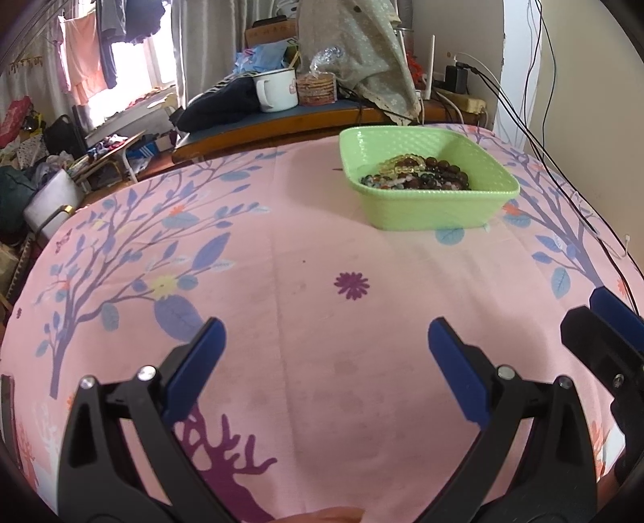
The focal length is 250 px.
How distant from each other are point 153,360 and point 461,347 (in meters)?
0.205

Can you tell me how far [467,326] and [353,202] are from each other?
169 mm

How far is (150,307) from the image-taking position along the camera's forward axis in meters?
0.182

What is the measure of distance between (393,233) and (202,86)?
159.7 centimetres

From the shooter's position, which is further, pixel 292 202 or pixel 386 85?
pixel 386 85

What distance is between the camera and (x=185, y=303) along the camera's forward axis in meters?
0.185

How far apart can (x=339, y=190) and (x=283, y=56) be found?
0.863 meters

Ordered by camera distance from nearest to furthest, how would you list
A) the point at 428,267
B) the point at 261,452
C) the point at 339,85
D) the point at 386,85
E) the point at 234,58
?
the point at 261,452
the point at 428,267
the point at 386,85
the point at 339,85
the point at 234,58

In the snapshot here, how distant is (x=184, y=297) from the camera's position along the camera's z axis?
18.9cm

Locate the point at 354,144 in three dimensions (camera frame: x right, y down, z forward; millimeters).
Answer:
(36, -136, 284)

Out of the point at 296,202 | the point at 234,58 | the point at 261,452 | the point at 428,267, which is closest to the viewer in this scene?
the point at 261,452

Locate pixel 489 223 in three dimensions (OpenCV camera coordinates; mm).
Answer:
(172, -32, 219)

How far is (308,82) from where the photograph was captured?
15.77 inches

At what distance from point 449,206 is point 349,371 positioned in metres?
0.152

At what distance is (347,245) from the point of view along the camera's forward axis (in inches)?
8.48

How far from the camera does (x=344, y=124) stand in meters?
0.425

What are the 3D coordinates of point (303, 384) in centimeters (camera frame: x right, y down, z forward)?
(-1.4, 8.0, 13.7)

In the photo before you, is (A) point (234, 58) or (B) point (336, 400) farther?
(A) point (234, 58)

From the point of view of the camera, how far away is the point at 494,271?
0.585 feet

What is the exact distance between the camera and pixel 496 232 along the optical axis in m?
0.209

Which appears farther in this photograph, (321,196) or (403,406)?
(321,196)

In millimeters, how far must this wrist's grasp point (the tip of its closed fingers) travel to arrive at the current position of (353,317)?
42

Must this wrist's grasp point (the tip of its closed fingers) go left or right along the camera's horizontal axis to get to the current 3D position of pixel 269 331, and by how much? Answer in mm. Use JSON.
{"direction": "left", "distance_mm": 39}

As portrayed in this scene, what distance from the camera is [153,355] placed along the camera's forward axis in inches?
5.93

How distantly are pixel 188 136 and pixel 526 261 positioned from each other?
0.604m

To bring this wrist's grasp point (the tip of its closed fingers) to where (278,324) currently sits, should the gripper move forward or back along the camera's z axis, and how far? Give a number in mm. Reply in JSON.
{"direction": "forward", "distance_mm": 37}

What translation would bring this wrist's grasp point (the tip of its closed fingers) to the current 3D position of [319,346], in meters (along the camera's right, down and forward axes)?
(-0.004, 0.026, 0.024)
